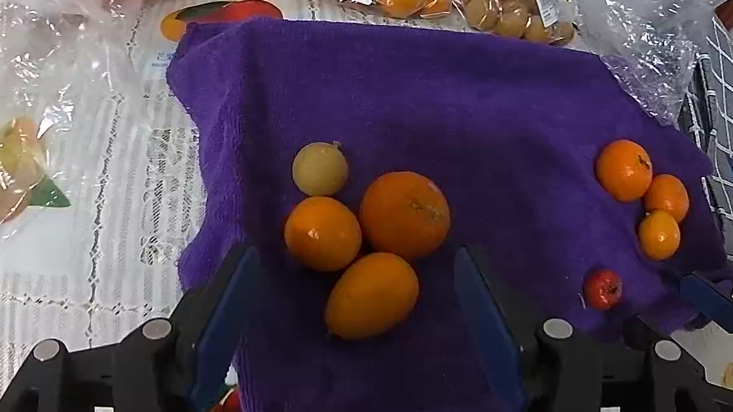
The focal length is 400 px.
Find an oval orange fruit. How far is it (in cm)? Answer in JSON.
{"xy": [372, 296], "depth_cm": 15.0}
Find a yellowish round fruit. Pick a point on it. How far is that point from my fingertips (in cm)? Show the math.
Where the fingertips would meet: at (356, 252), depth: about 13.1 cm
Yellowish round fruit: at (319, 167), depth: about 17.9 cm
Ahead = object depth - fingertip depth = 17.9 - 13.1 = 4.8 cm
Right of the fingertips: about -1.6 cm
Down from the fingertips: about -2.6 cm
Total distance = sqrt(ahead^2 + right^2 + down^2) = sqrt(4.8^2 + (-1.6)^2 + (-2.6)^2) = 5.7 cm
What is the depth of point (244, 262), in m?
0.099
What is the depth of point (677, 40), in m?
0.253
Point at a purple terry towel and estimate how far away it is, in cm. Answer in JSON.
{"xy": [429, 101], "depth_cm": 24.6}
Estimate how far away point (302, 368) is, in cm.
14.2
